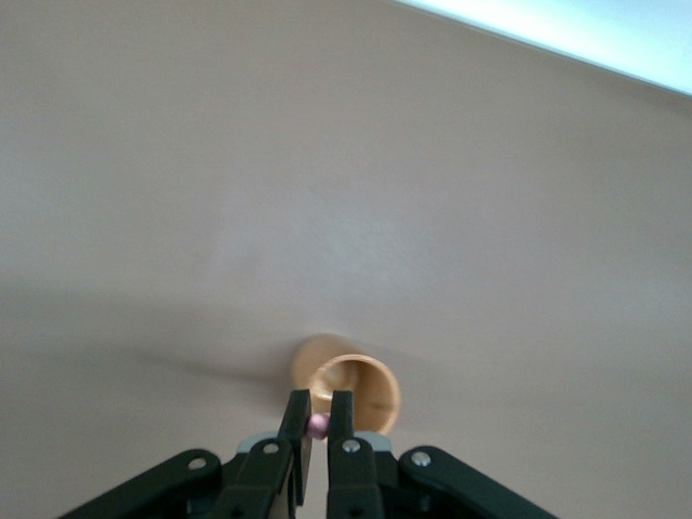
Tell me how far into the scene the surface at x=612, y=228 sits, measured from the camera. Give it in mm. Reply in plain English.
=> The depth of the surface at x=612, y=228 is 538 millimeters.
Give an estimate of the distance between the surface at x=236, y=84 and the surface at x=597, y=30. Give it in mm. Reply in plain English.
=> Straight-line distance, the surface at x=236, y=84 to the surface at x=597, y=30: 441 millimeters.
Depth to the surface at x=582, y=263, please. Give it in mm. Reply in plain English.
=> The depth at the surface at x=582, y=263 is 529 millimeters.
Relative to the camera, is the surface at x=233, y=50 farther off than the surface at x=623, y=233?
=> No.
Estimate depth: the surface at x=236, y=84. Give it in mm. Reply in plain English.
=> The range from the camera to the surface at x=236, y=84 is 450 millimeters.
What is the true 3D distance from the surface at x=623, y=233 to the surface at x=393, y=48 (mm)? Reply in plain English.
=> As the crow flies, the surface at x=623, y=233 to the surface at x=393, y=48 is 377 millimeters.
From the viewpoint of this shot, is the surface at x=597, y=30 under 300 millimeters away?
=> No.
